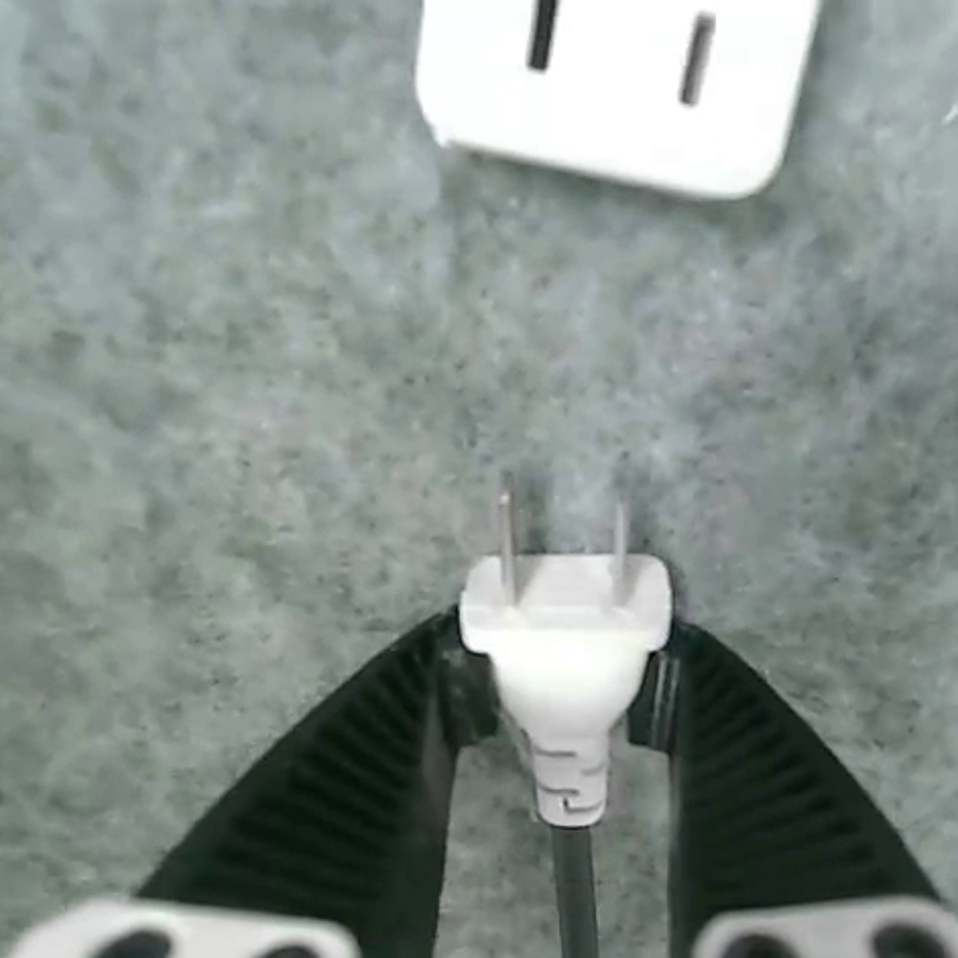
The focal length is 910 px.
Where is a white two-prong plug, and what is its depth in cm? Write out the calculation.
Location: (560, 613)
Endpoints: (459, 620), (636, 686)
Apparent size = √((636 - 459)² + (686 - 620)²) = 189 px
Actual size ≈ 2.3 cm
Depth = focal length · actual size / apparent size = 910 · 2.3 / 189 = 11.1 cm
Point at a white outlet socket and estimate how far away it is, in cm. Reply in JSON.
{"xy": [623, 72], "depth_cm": 7.2}
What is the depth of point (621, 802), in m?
0.134
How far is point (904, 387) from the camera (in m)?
0.109
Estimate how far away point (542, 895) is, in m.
0.141
